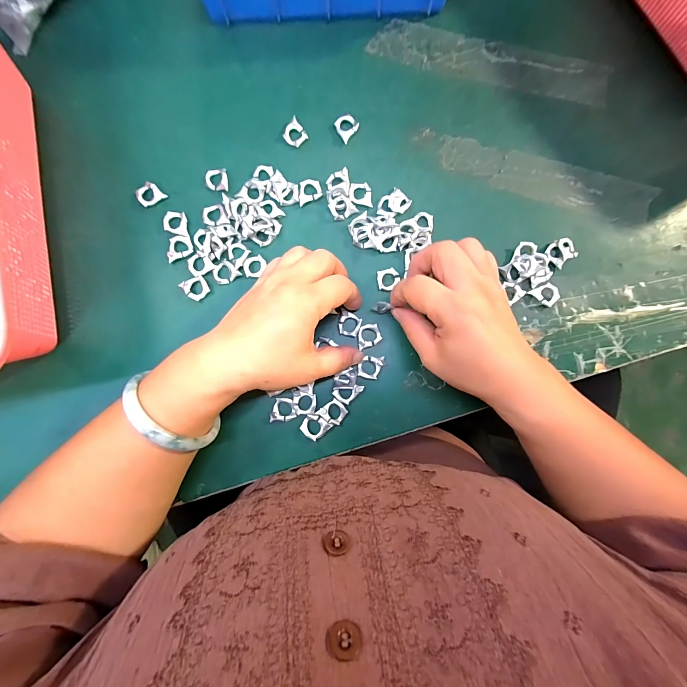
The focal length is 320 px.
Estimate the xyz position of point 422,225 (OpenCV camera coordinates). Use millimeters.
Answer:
(71, -107, 289)

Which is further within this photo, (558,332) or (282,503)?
(558,332)

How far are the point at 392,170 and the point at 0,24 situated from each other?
0.37 m

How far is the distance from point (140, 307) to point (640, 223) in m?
0.46

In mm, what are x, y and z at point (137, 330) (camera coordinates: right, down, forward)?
(-179, -12, 277)

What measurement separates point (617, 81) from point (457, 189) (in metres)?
0.19

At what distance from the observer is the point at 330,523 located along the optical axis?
0.561ft

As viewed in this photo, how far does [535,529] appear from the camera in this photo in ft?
0.55

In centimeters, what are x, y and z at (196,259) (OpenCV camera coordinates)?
(-12.8, -7.3, 27.8)

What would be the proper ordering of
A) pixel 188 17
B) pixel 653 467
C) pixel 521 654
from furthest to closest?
pixel 188 17, pixel 653 467, pixel 521 654

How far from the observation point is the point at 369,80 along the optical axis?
30.0 cm

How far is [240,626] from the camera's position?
0.13m

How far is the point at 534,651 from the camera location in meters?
0.12

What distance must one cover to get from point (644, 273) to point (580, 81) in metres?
0.19

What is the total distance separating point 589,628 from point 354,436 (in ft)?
0.56

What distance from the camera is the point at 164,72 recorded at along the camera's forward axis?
29.6 centimetres

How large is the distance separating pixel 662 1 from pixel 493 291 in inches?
12.95

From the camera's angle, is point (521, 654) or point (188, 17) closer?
point (521, 654)

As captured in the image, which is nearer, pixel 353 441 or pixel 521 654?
pixel 521 654

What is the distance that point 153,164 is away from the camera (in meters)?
0.29

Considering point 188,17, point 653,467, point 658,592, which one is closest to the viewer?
point 658,592

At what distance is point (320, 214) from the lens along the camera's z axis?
28.7cm

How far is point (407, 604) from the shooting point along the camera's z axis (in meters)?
0.14
